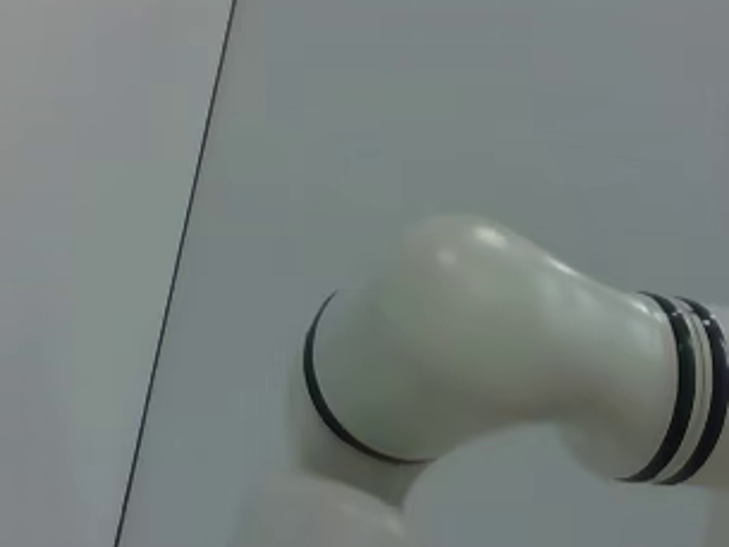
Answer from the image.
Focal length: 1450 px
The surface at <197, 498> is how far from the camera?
96.6 centimetres.
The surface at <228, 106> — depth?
104.5 centimetres.
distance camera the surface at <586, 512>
93.2 centimetres.
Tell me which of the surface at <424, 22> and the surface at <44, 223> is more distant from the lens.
The surface at <424, 22>.
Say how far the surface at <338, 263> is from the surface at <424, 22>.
18.7 centimetres.
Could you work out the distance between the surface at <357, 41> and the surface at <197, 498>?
34.4 centimetres.
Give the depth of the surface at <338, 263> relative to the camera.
100.3 centimetres.
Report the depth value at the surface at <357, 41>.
105.0 centimetres.
